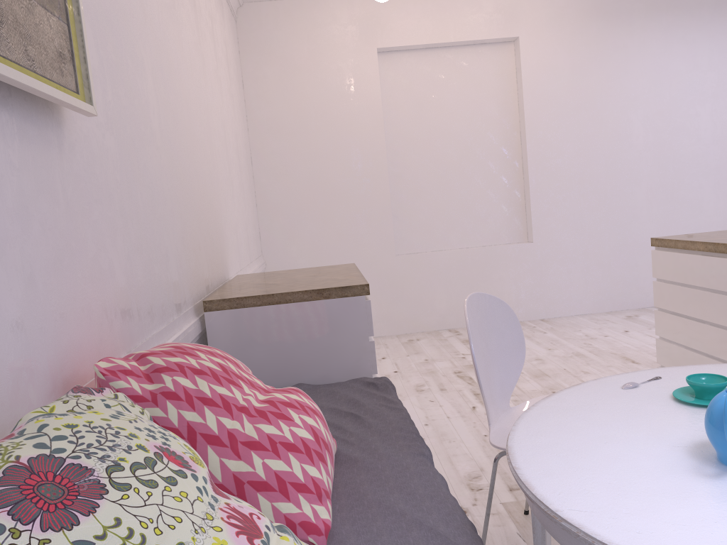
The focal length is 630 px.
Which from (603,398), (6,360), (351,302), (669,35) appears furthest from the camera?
(669,35)

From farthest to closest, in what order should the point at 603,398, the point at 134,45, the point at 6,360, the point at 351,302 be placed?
the point at 351,302 → the point at 134,45 → the point at 603,398 → the point at 6,360

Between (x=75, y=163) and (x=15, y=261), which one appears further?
(x=75, y=163)

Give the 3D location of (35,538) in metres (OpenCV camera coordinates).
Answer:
(-0.31, 0.25, 0.60)

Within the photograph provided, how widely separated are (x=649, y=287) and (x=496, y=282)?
55.7 inches

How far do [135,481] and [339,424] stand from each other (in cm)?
125

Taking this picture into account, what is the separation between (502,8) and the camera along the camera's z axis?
17.6ft

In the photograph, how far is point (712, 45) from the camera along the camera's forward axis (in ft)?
18.2

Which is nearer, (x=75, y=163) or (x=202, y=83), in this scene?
(x=75, y=163)

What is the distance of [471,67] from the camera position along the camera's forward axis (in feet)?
18.2

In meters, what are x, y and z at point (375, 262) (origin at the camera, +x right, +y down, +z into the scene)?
(0.10, -0.08, 5.51)

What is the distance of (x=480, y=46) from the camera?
5533mm

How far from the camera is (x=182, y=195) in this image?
2.48 m

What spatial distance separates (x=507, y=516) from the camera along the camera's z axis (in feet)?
7.37

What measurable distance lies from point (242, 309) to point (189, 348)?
1.09m

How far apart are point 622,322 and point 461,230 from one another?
156cm

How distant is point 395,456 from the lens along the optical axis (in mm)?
1653

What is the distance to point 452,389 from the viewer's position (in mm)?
3813

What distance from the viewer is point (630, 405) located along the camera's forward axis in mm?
1454

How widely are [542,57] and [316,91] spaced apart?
198cm

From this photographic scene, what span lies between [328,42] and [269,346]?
359cm

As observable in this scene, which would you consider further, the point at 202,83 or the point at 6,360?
the point at 202,83

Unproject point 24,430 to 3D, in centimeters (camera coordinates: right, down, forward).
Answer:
(-42, 20, 78)
